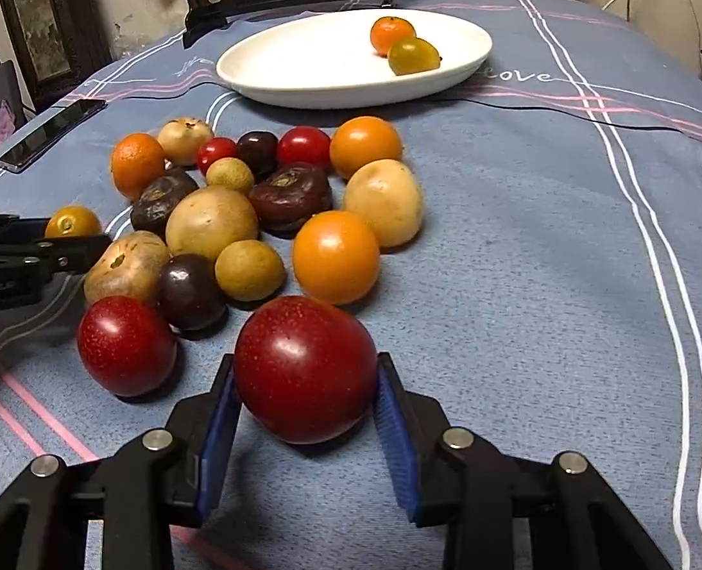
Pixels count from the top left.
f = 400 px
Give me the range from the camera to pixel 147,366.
Approximately 12.3 centimetres.
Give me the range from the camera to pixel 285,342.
Approximately 9.7 centimetres.
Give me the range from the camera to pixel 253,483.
Approximately 10.9 centimetres.
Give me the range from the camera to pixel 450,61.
Approximately 31.1 centimetres.
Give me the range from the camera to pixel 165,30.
Approximately 121.7 centimetres.
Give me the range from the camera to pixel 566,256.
Approximately 16.0 centimetres.
